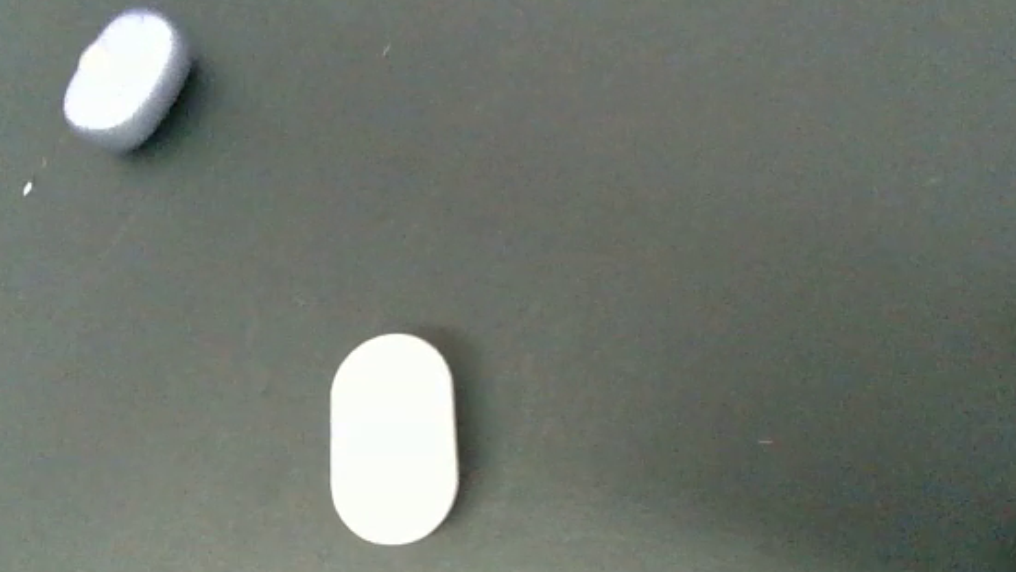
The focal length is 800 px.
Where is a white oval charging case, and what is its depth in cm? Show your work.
Pixel: (393, 438)
Edges: (395, 334), (395, 545)
Apparent size = 545 - 334 = 211 px
Real size ~ 6.8 cm
Distance from the camera = focal length * real size / apparent size = 800 * 6.8 / 211 = 25.8 cm
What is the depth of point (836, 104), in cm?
26.1
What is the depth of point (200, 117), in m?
0.349
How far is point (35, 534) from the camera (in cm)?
30.3
